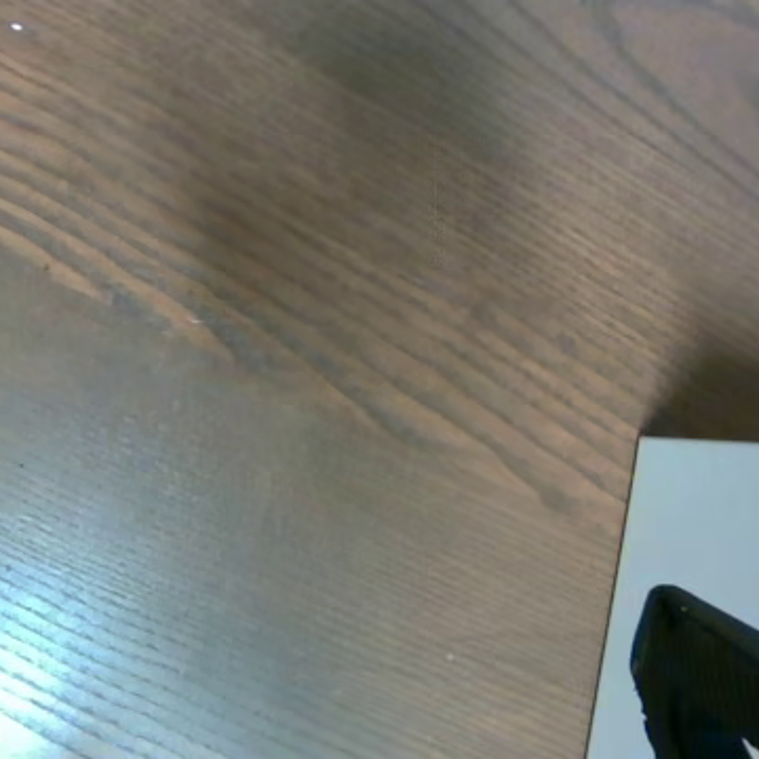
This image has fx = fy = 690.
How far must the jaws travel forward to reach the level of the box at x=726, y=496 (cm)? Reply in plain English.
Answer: The axial distance from the jaws to the box is 15.9 cm.
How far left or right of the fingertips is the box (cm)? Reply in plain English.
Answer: The lateral move that lines the hand up with the box is 17.5 cm to the right.
